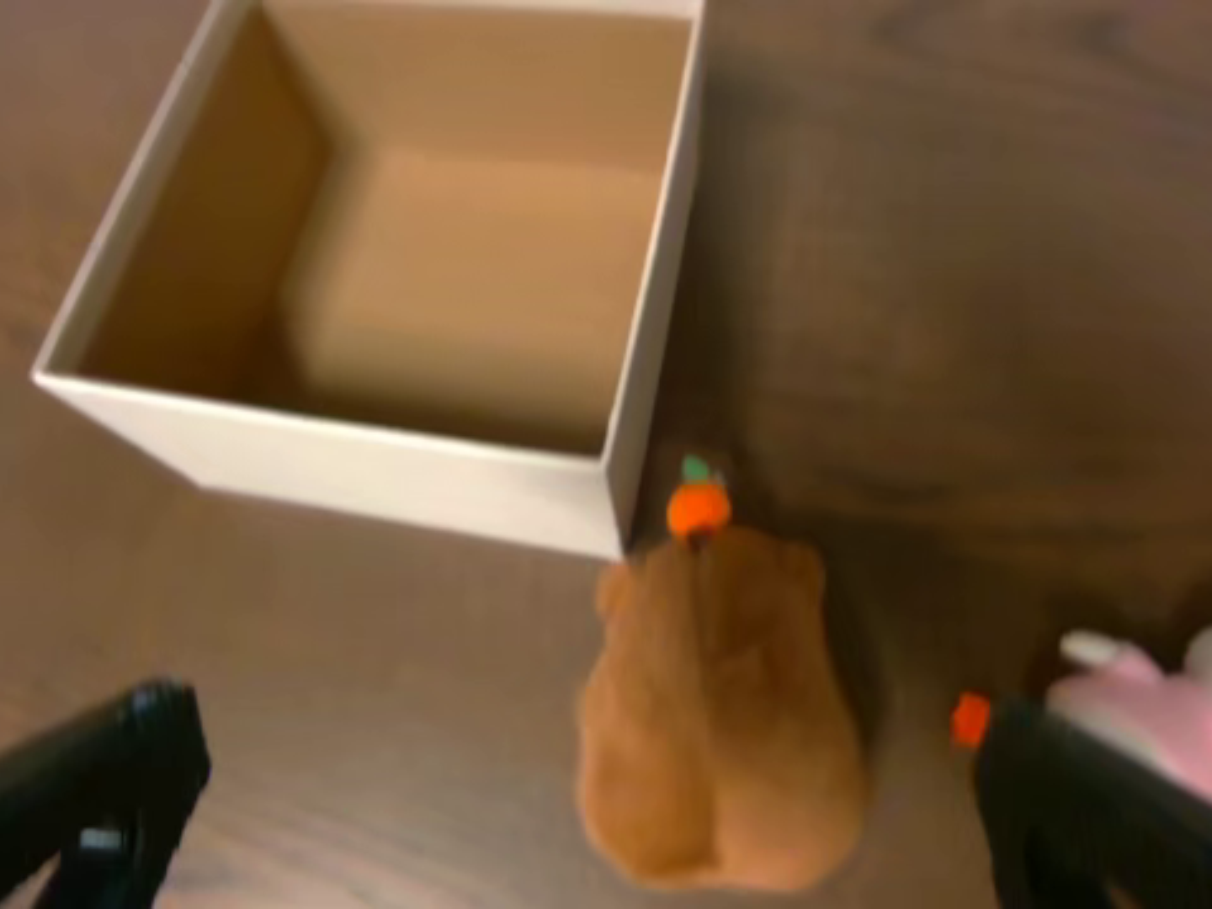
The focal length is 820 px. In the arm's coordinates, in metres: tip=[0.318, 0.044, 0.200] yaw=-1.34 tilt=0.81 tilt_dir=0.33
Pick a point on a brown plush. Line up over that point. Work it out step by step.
Brown plush: at (723, 781)
Going straight down, the gripper lands at: (633, 766)
Offset right in the picture ≈ 0.023 m
Offset up in the picture ≈ -0.003 m
Picture right, in the arm's axes = (cos(yaw), sin(yaw)) = (cos(-1.34), sin(-1.34)) = (0.229, -0.973)
Picture up, in the arm's axes = (-sin(yaw), cos(yaw)) = (0.973, 0.229)
Move = offset right × picture right + offset up × picture up = 0.023 × (0.229, -0.973) + (-0.003) × (0.973, 0.229) = (0.002, -0.023) m
New position = tip + move = (0.318, 0.044) + (0.002, -0.023) = (0.320, 0.021) m
Length of the move = √(0.002² + (-0.023)²) = 0.023 m
Already lined up (within 0.02 m)? 0.023 ≥ 0.02, so no
